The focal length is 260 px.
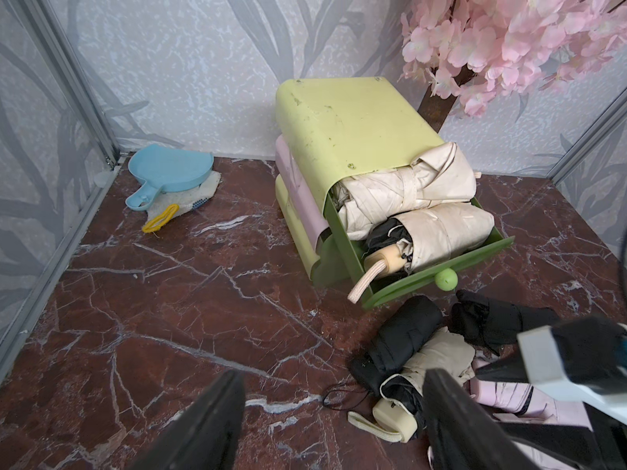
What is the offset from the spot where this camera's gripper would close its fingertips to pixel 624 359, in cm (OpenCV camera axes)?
(16.2, 1.3, 3.5)

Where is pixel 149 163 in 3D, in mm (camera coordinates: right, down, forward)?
(-322, -133, 548)

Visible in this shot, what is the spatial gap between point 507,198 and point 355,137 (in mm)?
572

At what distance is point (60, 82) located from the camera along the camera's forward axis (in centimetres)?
49.1

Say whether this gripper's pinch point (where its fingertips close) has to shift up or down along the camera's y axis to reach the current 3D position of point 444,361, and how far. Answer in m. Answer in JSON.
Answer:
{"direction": "down", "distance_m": 0.111}

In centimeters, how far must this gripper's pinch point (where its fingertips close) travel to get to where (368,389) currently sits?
28.9

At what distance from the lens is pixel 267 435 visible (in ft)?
1.07

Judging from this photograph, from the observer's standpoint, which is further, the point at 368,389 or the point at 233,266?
the point at 233,266

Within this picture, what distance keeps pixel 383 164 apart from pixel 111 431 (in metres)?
0.42

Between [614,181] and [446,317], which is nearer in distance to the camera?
[446,317]

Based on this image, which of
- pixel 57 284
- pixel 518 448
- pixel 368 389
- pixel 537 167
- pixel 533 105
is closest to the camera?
pixel 518 448

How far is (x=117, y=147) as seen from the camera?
613mm

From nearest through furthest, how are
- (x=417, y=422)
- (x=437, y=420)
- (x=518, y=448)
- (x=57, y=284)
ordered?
(x=518, y=448), (x=437, y=420), (x=417, y=422), (x=57, y=284)

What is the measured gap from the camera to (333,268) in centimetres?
39.5

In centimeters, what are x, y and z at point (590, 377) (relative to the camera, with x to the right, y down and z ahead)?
(14.2, 6.9, 12.4)

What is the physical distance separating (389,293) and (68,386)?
1.294 feet

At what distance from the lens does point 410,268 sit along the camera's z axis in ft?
0.85

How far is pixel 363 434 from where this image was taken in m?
0.33

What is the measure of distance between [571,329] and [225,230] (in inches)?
18.77

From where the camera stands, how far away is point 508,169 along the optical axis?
75.8cm

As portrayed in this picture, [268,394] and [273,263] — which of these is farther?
[273,263]

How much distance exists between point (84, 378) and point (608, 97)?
1.17 metres

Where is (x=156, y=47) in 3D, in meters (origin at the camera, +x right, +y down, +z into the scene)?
(-0.277, -0.312, 0.489)

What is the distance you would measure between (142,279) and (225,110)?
361mm

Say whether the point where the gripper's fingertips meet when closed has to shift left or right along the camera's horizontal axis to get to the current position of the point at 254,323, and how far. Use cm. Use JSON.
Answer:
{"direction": "left", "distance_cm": 9.4}

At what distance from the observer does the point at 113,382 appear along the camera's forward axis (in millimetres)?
345

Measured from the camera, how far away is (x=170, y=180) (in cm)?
53.2
